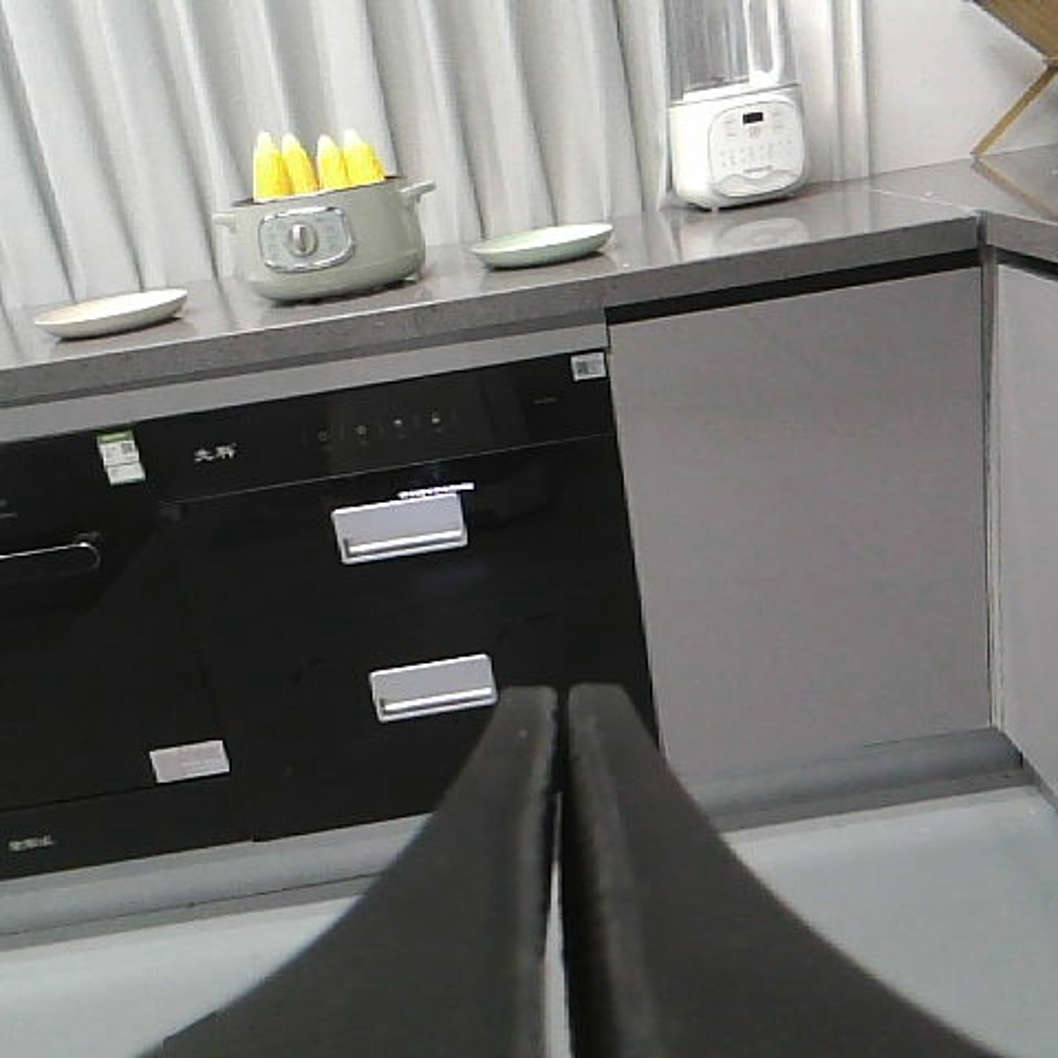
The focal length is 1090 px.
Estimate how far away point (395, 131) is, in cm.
185.9
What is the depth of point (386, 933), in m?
0.071
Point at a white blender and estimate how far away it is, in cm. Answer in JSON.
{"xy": [732, 111], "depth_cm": 166.2}
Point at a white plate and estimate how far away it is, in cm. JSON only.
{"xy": [115, 314], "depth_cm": 142.3}
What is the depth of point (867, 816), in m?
1.575
